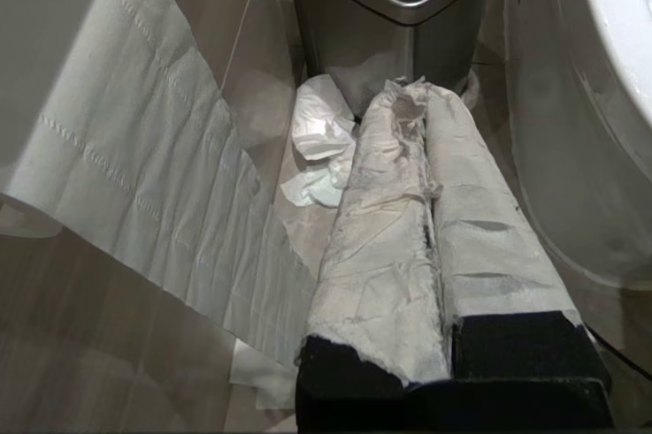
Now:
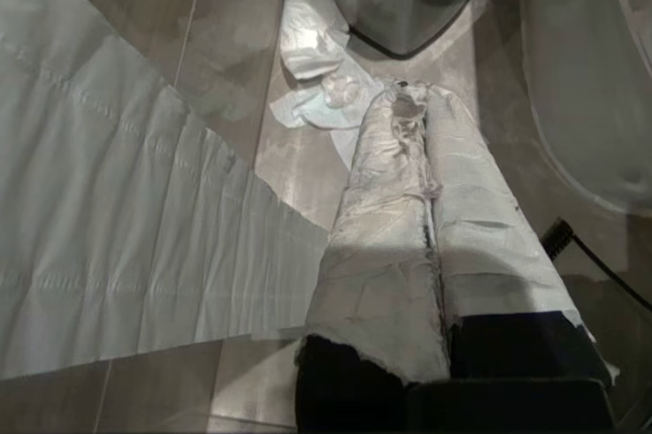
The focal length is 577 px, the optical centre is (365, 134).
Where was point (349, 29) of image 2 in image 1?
[354, 118]
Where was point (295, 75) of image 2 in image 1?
[305, 157]
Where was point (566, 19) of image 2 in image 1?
[546, 106]
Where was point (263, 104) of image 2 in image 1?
[275, 185]
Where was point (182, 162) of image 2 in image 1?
[226, 163]
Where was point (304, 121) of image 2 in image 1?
[312, 200]
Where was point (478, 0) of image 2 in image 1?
[470, 94]
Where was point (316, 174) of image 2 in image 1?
[322, 249]
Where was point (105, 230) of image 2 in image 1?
[177, 187]
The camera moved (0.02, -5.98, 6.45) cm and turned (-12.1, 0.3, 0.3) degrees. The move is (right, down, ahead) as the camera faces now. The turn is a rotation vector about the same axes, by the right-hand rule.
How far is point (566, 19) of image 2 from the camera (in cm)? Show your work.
Match in image 1: (546, 106)
Lens distortion: small
With the camera's turn undone = (546, 106) rotated by (12.1, -0.3, -0.3) degrees = (548, -20)
Parallax in y = -20 - 19 = -39 px
Pixels from centre = -20 - 134 = -154 px
Depth = (focal length · move down - pixels from centre · move ahead) / parallax = (577 · (-5.98) - (-154) · 6.45) / (-39) = (-3450.46 - (-993.3)) / (-39) = -2457.16 / (-39) = 63.0 cm
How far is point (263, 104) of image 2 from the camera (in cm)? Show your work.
Match in image 1: (275, 185)
Lens distortion: small
With the camera's turn undone = (275, 185) rotated by (12.1, -0.3, -0.3) degrees = (272, 63)
Parallax in y = 63 - 104 = -41 px
Pixels from centre = 63 - 134 = -71 px
Depth = (focal length · move down - pixels from centre · move ahead) / parallax = (577 · (-5.98) - (-71) · 6.45) / (-41) = (-3450.46 - (-457.95)) / (-41) = -2992.51 / (-41) = 73.0 cm
